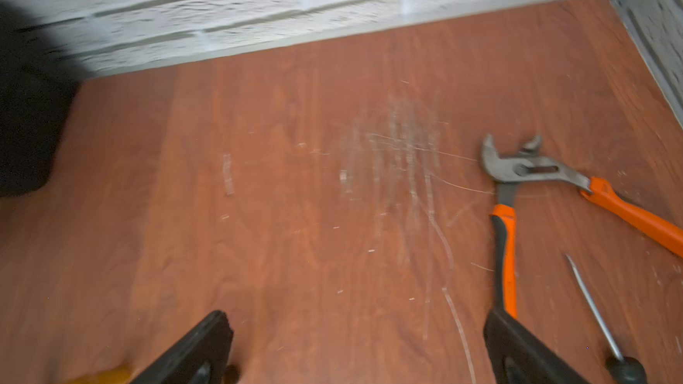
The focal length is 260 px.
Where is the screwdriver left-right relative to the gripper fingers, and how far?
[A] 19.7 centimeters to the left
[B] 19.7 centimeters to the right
B
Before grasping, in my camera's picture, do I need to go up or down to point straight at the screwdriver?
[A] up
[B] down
B
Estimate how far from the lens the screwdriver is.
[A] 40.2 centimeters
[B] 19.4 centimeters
B
